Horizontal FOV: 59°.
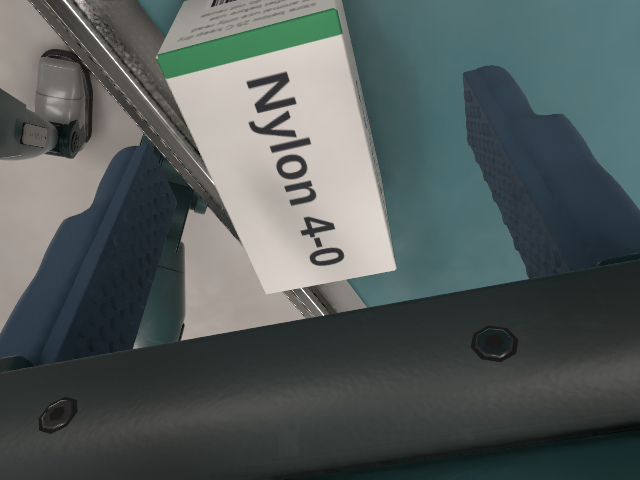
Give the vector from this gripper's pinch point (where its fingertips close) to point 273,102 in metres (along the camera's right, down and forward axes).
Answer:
(-0.013, -0.020, 0.040)

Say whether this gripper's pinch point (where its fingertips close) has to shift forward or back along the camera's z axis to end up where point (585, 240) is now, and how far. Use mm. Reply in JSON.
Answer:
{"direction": "back", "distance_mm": 66}

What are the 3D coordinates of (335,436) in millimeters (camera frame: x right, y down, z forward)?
(2, 19, 56)

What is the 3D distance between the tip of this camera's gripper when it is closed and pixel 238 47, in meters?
0.050

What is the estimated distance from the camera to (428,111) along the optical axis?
0.853ft

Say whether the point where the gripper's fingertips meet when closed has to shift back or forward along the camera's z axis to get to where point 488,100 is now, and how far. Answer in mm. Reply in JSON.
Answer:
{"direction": "back", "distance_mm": 25}

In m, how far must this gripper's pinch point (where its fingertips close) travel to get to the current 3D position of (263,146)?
0.055

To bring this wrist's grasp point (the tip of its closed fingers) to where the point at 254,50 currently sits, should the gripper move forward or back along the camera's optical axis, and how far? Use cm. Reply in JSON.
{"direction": "forward", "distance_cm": 2.8}

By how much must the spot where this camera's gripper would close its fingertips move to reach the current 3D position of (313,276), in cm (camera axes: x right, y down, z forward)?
(0.0, 4.2, 9.5)

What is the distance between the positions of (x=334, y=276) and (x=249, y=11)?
0.369 ft

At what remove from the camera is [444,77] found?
0.817ft

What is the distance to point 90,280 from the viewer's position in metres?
0.108

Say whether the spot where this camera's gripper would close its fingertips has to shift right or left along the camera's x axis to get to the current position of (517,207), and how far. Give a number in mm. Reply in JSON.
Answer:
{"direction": "right", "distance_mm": 40}

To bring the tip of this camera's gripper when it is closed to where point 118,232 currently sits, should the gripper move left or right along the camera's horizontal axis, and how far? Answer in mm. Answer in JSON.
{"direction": "left", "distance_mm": 41}

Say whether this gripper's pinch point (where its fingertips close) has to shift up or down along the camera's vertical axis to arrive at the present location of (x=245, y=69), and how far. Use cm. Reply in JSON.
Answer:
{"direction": "up", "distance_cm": 2.9}

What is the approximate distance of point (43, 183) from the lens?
125.4cm

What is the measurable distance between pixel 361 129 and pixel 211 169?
5.7 centimetres

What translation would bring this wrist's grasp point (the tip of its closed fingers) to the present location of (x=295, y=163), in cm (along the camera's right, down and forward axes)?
(-0.6, -0.2, 5.6)

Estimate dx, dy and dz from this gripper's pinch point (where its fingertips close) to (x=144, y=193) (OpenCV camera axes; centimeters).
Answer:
(-4.0, 1.5, -1.2)

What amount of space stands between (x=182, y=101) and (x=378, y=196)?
0.080m
